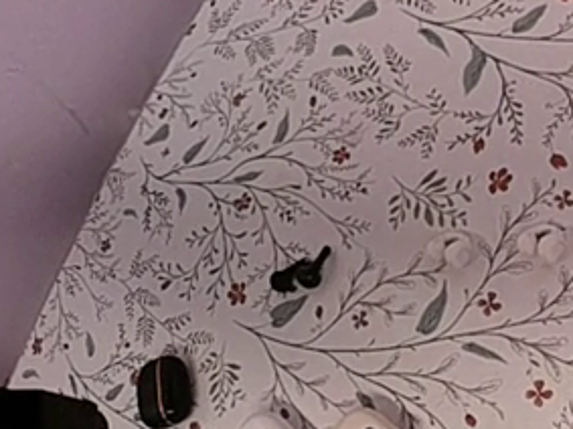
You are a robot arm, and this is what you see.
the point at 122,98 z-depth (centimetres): 73.9
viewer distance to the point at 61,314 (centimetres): 63.0
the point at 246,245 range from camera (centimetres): 52.1
